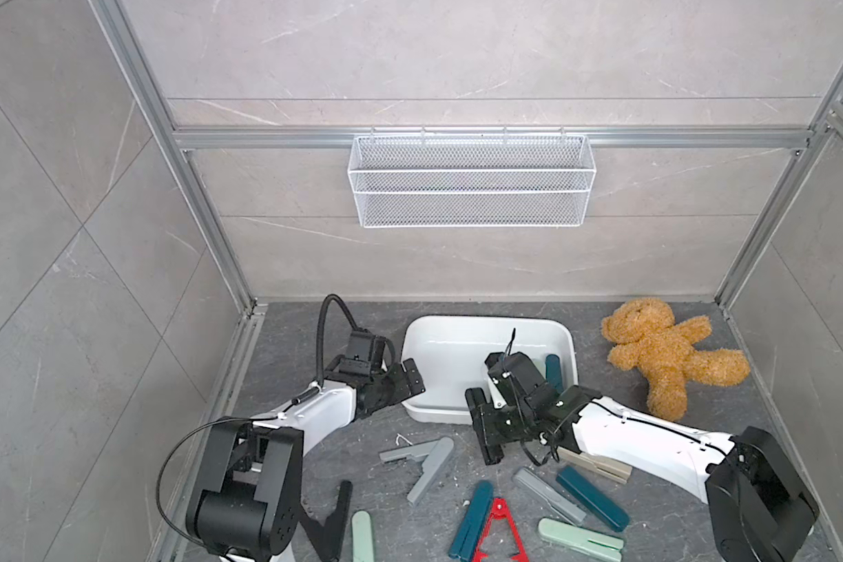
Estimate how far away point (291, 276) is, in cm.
122.5
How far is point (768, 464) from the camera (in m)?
0.491
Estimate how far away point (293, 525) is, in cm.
53.3
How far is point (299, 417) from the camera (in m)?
0.572
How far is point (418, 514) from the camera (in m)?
0.898
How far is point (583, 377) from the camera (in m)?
1.097
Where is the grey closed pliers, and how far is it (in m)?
(560, 502), 0.874 m
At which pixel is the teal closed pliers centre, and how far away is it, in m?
(466, 543), 0.842 m
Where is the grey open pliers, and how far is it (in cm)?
(433, 454), 94.8 cm
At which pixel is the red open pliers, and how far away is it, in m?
(499, 509), 0.876 m
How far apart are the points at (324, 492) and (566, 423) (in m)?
0.514
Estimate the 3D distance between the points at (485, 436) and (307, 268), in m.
0.665
